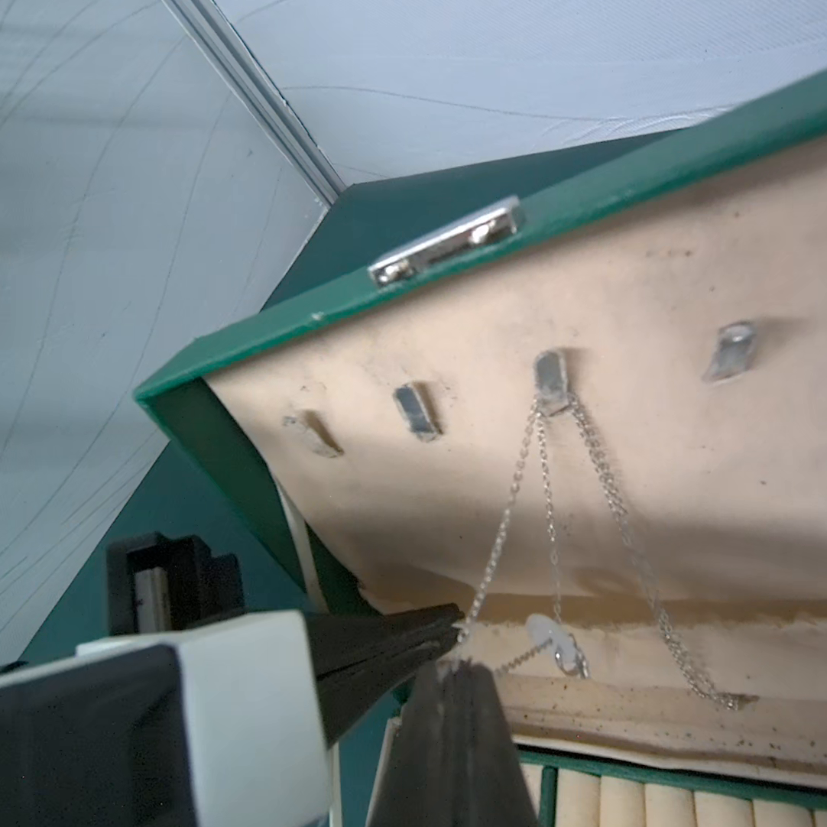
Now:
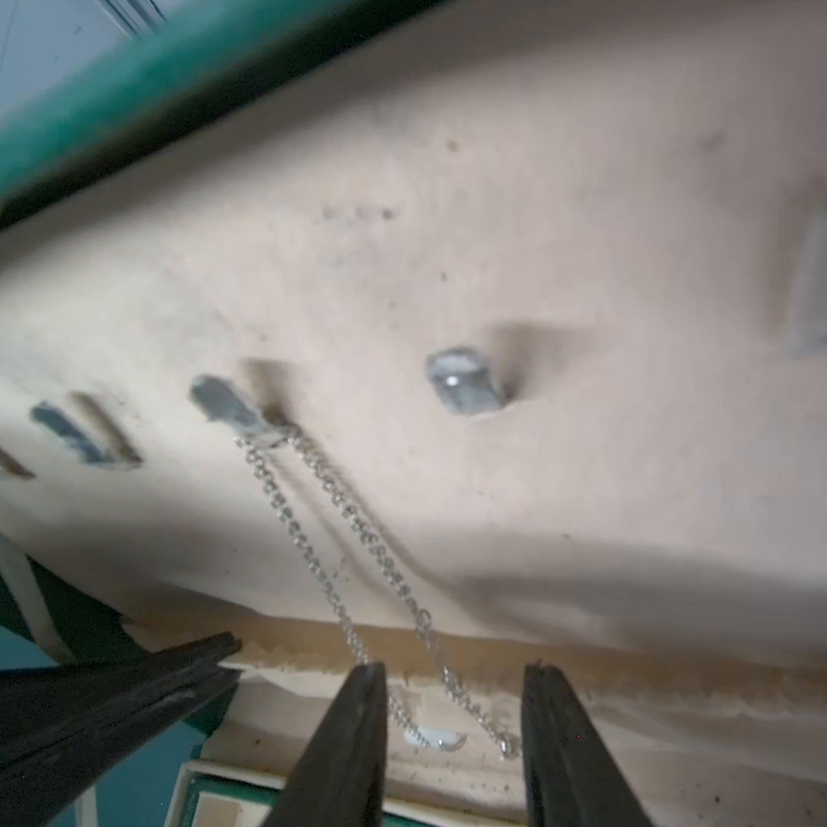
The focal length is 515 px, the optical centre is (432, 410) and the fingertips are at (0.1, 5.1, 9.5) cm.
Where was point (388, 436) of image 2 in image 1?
[643, 403]
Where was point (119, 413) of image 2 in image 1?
[441, 396]
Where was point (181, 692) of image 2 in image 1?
[431, 642]
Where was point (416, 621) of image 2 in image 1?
[632, 571]
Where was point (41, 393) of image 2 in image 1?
[390, 383]
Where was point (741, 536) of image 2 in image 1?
out of view
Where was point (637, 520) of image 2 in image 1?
[823, 464]
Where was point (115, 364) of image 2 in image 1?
[459, 358]
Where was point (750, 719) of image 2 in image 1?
out of view
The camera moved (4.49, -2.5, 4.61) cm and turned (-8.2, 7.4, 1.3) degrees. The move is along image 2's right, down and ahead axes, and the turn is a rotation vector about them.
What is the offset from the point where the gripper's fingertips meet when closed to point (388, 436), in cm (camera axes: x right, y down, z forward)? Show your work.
In image 1: (643, 403)
Lens distortion: small
Corrected for the turn = (643, 403) rotated by (8.2, -7.4, -1.3) degrees = (570, 327)
Parallax in x = 570 - 388 = 182 px
Pixels from centre = 570 - 432 = 138 px
Depth = (focal length * move right - pixels from centre * move ahead) / parallax = (515 * 4.49 - 138 * 4.61) / 182 = (2312.35 - 636.18) / 182 = 1676.17 / 182 = 9.2 cm
Right of the camera = (x - centre x) * depth / focal length = (388 - 432) * 9.2 / 515 = -0.8 cm
Down from the camera = (y - centre y) * depth / focal length = (436 - 410) * 9.2 / 515 = 0.5 cm
From the fingertips = (right, down, depth) - fingertips = (-0.8, 0.5, 9.2) - (0.1, 5.1, 9.5) = (-0.9, -4.6, -0.3) cm
Is that point where the fingertips would close? no
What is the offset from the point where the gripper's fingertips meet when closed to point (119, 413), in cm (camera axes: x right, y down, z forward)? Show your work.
In image 1: (441, 396)
Lens distortion: small
Corrected for the turn = (441, 396) rotated by (8.2, -7.4, -1.3) degrees = (373, 322)
Parallax in x = 373 - 119 = 254 px
Pixels from centre = 373 - 432 = -59 px
Depth = (focal length * move right - pixels from centre * move ahead) / parallax = (515 * 4.49 - (-59) * 4.61) / 254 = (2312.35 - (-271.99)) / 254 = 2584.34 / 254 = 10.2 cm
Right of the camera = (x - centre x) * depth / focal length = (119 - 432) * 10.2 / 515 = -6.2 cm
Down from the camera = (y - centre y) * depth / focal length = (413 - 410) * 10.2 / 515 = 0.1 cm
From the fingertips = (right, down, depth) - fingertips = (-6.2, 0.1, 10.2) - (0.1, 5.1, 9.5) = (-6.3, -5.0, 0.7) cm
Is that point where the fingertips would close? no
